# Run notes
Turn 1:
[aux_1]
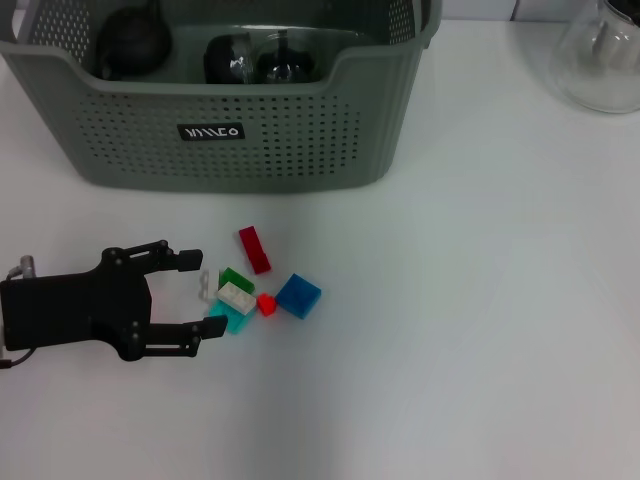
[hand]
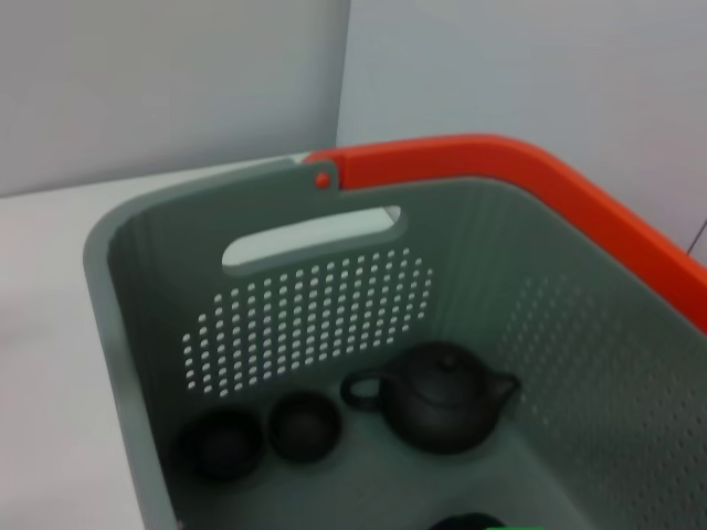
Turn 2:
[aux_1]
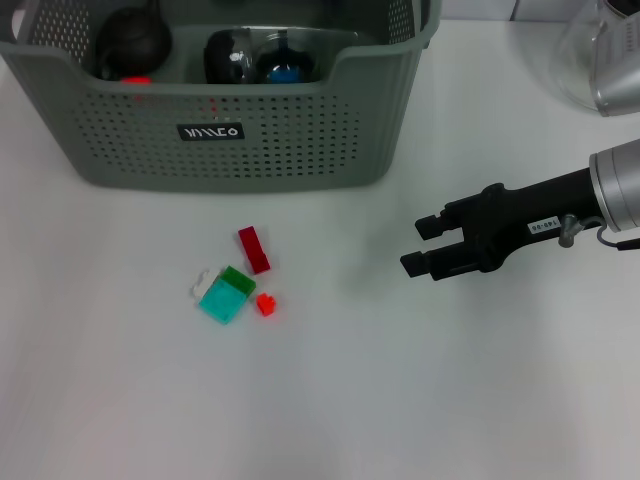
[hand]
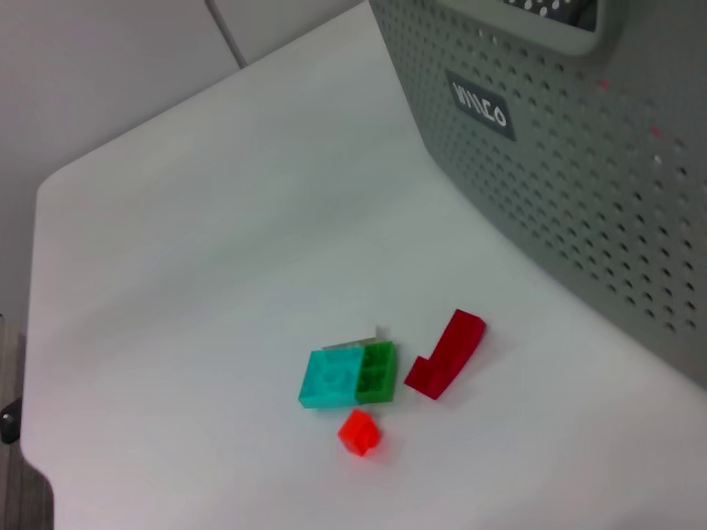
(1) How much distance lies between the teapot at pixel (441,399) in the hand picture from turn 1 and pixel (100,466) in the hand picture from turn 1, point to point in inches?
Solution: About 8.4 inches
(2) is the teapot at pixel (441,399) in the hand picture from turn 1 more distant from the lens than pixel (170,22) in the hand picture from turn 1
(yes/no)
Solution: No
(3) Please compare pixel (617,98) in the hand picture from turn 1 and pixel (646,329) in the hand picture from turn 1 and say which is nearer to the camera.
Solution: Pixel (646,329) in the hand picture from turn 1
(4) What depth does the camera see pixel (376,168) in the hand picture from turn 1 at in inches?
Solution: About 14.4 inches
